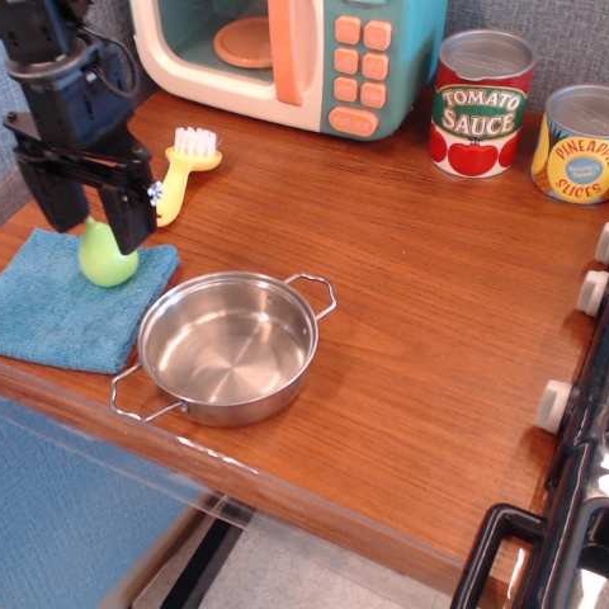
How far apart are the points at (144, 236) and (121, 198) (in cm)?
4.1
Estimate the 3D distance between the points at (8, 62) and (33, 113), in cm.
2.9
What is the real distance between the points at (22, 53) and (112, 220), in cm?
9.4
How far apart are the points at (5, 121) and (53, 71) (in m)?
0.079
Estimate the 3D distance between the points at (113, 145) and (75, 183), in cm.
7.0
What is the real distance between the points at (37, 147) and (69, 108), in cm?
5.6
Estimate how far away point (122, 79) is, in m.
0.411
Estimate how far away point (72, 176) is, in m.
0.428
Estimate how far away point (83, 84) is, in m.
0.388
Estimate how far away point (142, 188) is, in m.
0.400
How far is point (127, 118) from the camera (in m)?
0.418
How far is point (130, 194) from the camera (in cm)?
40.6
